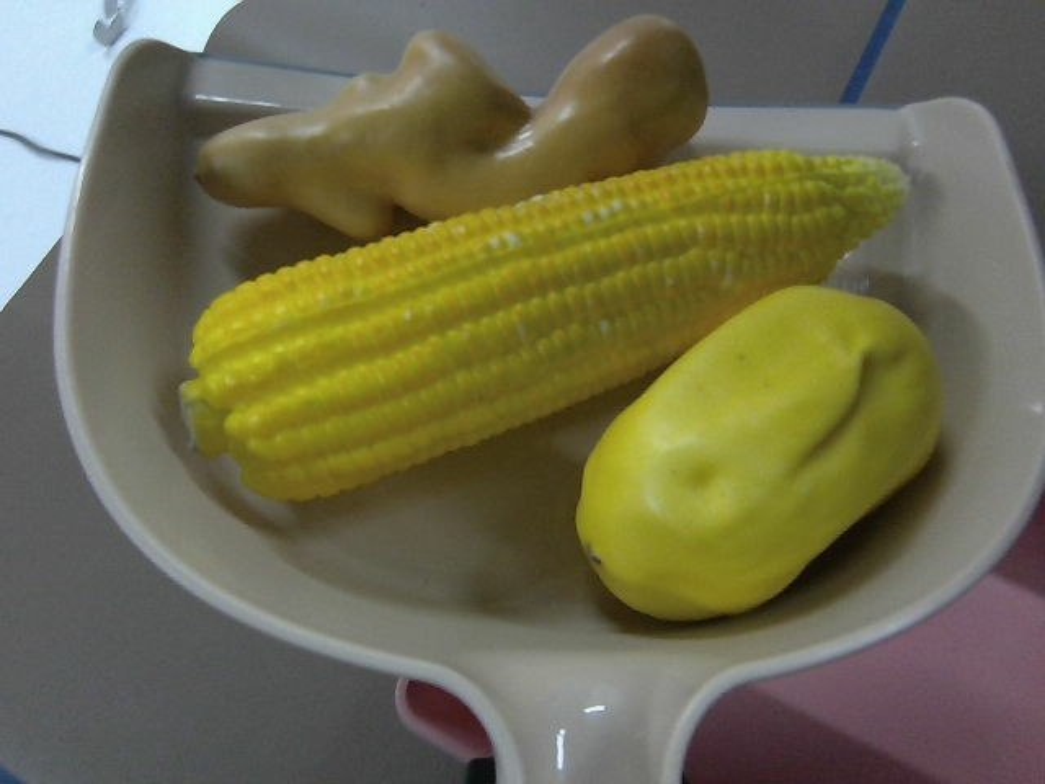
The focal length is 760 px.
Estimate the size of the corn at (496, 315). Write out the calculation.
Real size ≈ 19.1 cm
Edge pixels: (190, 422), (901, 175)
Size in the image = √((901 - 190)² + (422 - 175)²) = 753 px
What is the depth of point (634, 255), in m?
0.170
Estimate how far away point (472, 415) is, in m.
0.169
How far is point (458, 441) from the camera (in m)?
0.174
